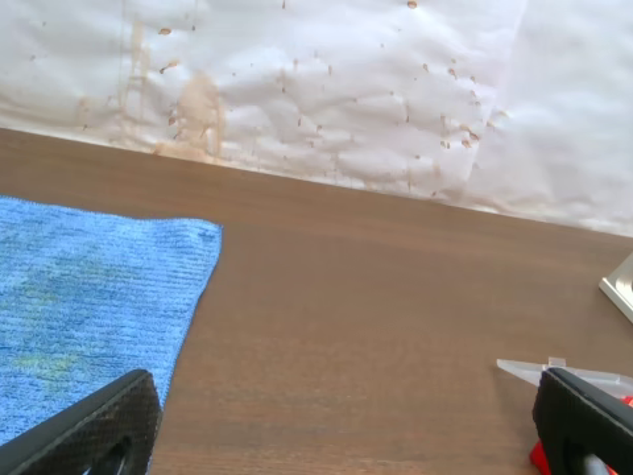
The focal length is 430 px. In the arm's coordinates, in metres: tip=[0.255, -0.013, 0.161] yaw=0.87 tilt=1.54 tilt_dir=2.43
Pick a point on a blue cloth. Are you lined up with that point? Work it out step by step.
Blue cloth: at (62, 285)
Spot straight below the gripper: below the image
Gap right in the image ≈ -0.201 m
Gap up in the image ≈ 0.196 m
Image right, in the arm's axes = (cos(yaw), sin(yaw)) = (cos(0.87), sin(0.87)) = (0.645, 0.764)
Image up, in the arm's axes = (-sin(yaw), cos(yaw)) = (-0.764, 0.645)
Move = gap right * image right + gap up * image up = -0.201 * (0.645, 0.764) + 0.196 * (-0.764, 0.645) = (-0.279, -0.027) m
Target = tip + move = (0.255, -0.013) + (-0.279, -0.027) = (-0.024, -0.040) m
Length of the move = sqrt((-0.279)^2 + (-0.027)^2) = 0.280 m
Lined up (within 0.02 m)? 0.280 >= 0.02, so no
